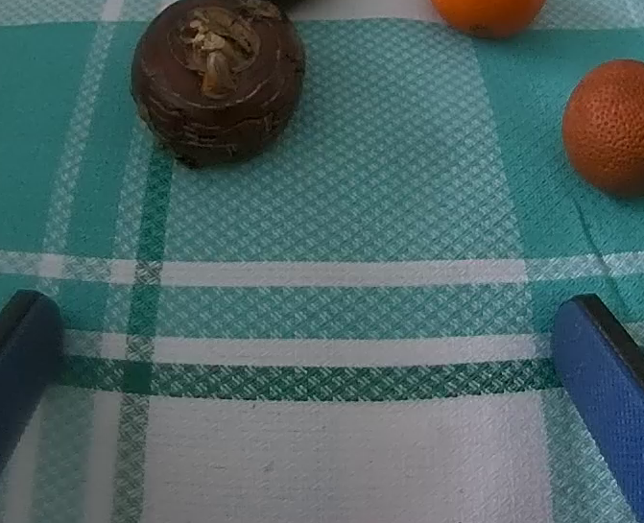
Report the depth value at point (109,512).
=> 10.0 centimeters
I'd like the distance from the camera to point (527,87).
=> 14.2 centimeters
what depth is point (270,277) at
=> 12.0 centimeters
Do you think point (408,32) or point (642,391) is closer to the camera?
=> point (642,391)
